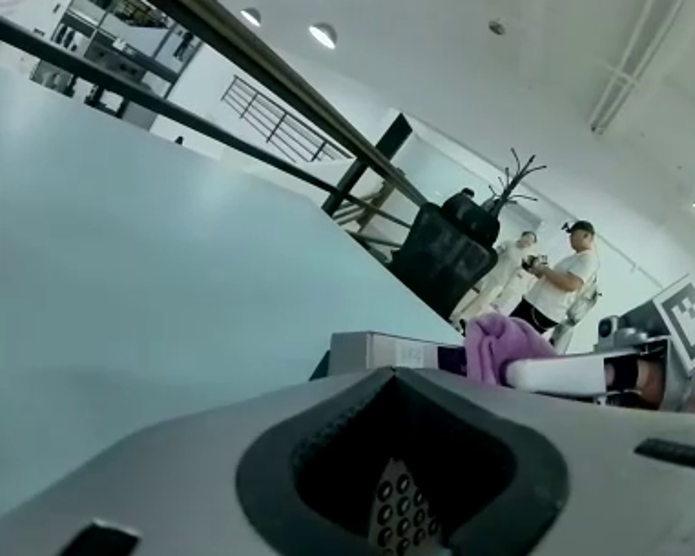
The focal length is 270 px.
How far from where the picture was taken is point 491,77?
2.991 m

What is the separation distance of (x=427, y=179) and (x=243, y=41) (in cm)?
502.0

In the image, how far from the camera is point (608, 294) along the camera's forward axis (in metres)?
2.776

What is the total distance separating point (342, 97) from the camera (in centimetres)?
435.6

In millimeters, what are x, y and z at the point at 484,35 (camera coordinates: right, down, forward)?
(1682, -3103, 2386)

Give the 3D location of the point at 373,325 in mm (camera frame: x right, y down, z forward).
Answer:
(36, 69, 402)

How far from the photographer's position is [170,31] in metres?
4.098

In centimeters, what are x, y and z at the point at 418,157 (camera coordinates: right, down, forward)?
(137.2, -236.8, 493.9)

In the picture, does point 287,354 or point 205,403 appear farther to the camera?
point 287,354

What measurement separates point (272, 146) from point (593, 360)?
5845 mm

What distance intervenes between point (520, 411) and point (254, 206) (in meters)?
0.499

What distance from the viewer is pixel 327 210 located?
1115 millimetres

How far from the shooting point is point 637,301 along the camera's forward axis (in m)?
2.565

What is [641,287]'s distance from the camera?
2509 millimetres

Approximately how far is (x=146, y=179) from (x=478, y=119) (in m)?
4.161

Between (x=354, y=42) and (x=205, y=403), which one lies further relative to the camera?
(x=354, y=42)

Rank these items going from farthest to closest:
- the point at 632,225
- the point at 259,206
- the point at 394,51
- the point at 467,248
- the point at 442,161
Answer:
the point at 442,161
the point at 394,51
the point at 632,225
the point at 467,248
the point at 259,206

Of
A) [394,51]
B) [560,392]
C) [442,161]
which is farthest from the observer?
[442,161]

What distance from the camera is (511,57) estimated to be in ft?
8.038

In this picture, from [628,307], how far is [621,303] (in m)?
0.129

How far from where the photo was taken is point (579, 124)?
8.351ft

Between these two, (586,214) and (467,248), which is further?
(586,214)

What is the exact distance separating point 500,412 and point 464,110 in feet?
14.289
